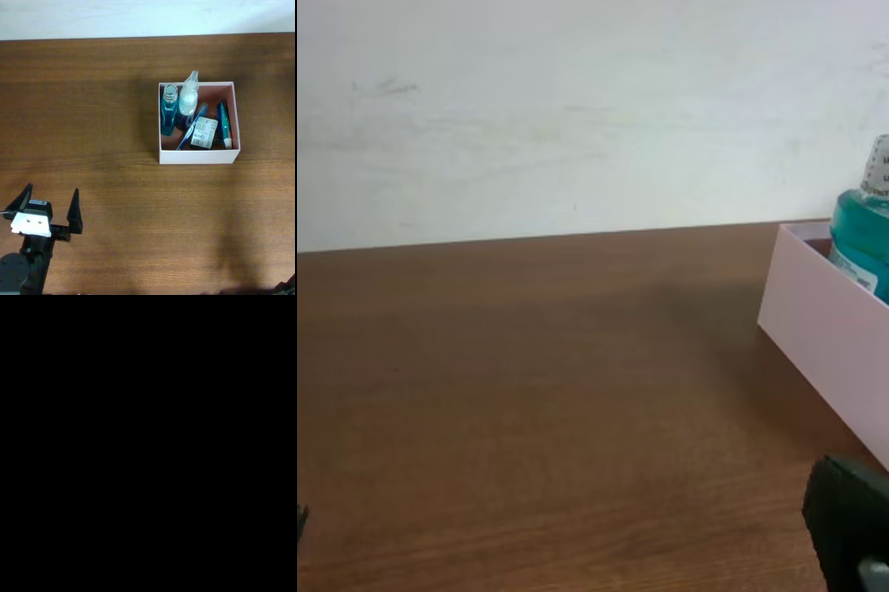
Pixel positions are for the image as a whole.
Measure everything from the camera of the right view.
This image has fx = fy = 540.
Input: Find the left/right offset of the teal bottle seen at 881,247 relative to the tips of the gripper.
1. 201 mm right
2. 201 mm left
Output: 1
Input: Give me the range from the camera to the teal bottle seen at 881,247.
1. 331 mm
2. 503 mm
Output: 1
